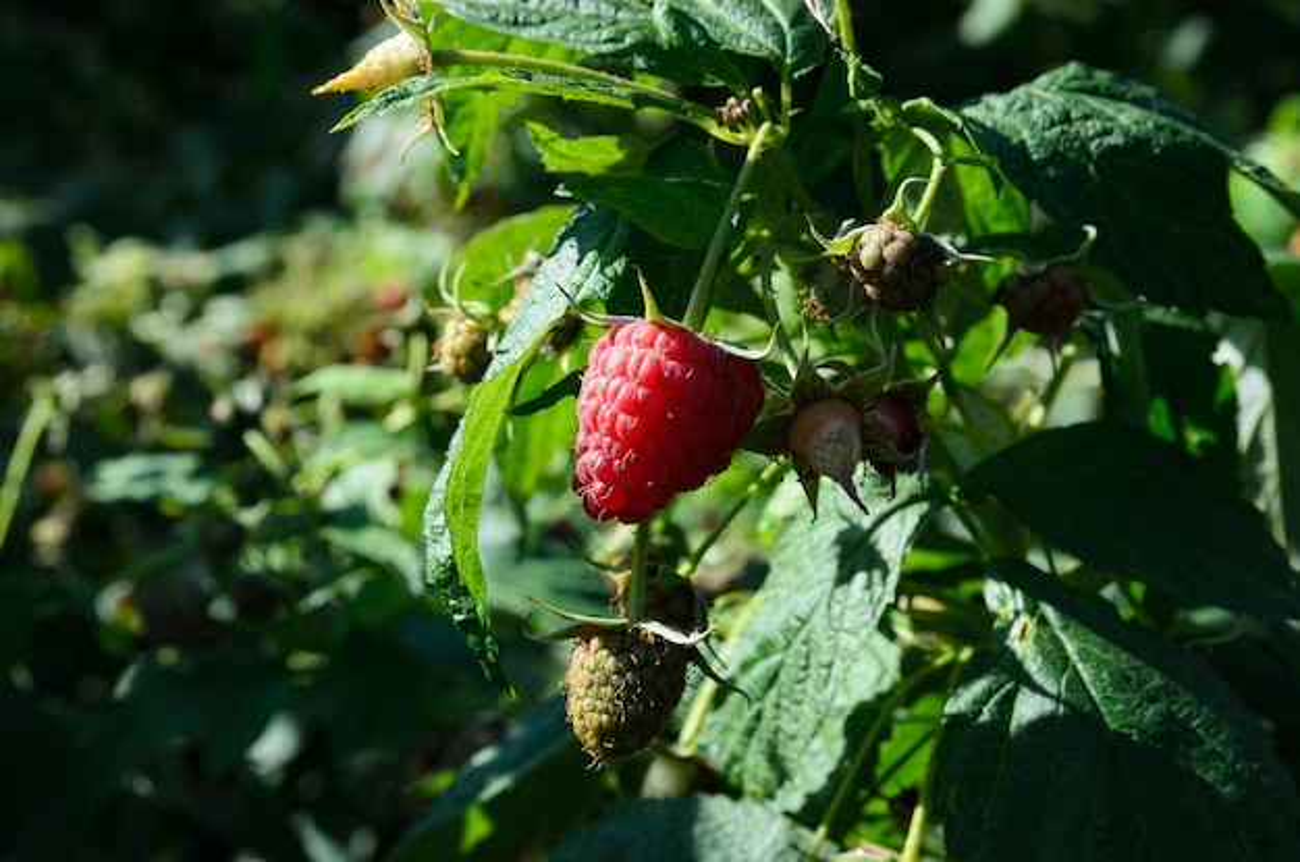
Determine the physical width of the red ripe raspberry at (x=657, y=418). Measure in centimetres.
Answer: 2
